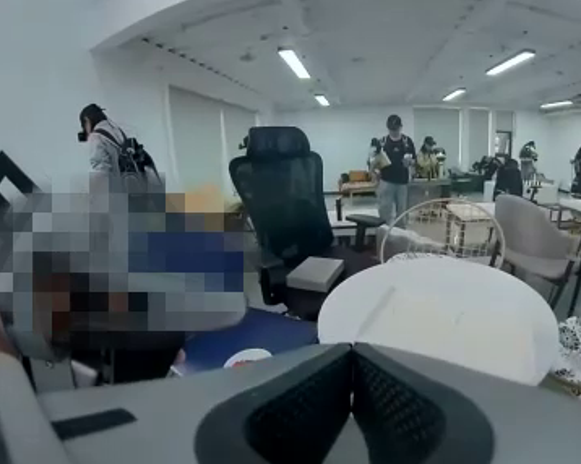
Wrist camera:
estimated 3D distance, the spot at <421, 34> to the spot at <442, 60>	3.1 feet
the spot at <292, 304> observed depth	3.2 feet
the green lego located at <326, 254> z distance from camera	green lego not visible
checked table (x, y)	not in view
